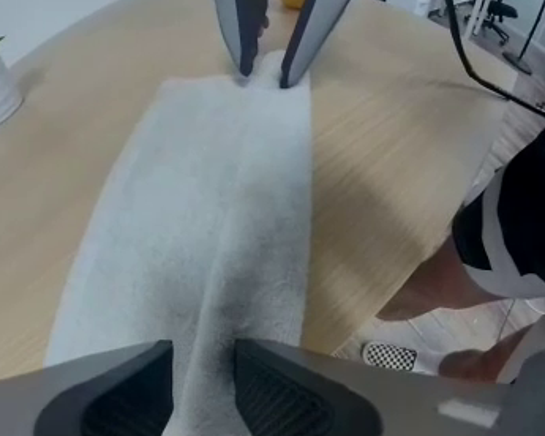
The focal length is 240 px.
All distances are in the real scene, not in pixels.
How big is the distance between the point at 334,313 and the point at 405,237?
0.07 m

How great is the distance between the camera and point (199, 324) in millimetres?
120

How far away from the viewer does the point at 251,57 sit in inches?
7.20

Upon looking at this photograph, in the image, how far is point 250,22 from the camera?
164 mm

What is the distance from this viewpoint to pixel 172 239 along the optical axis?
144mm

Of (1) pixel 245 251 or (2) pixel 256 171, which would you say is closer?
(1) pixel 245 251

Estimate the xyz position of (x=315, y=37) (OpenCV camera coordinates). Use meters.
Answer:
(0.039, -0.134, 0.162)

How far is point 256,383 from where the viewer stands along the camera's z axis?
3.11 inches

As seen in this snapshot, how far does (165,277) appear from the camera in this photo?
0.434 feet

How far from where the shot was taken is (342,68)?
24.3 centimetres

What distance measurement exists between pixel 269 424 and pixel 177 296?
0.09 meters

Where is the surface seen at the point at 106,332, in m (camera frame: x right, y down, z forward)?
(-0.098, 0.072, 0.113)

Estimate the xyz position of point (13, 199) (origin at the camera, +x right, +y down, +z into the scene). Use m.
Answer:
(-0.265, -0.023, 0.154)

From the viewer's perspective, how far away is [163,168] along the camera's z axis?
17.3 centimetres

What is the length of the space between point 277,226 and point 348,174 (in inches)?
2.60

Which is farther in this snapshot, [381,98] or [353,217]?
[381,98]

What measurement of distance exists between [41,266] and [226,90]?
23.4cm

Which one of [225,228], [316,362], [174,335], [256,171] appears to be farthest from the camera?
[256,171]

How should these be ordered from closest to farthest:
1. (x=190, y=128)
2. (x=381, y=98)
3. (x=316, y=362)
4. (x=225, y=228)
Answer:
(x=316, y=362) → (x=225, y=228) → (x=190, y=128) → (x=381, y=98)

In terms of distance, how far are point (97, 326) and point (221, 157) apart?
150mm

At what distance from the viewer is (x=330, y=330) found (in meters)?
0.13

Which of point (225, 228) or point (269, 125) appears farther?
point (269, 125)

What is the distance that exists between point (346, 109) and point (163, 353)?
0.740ft
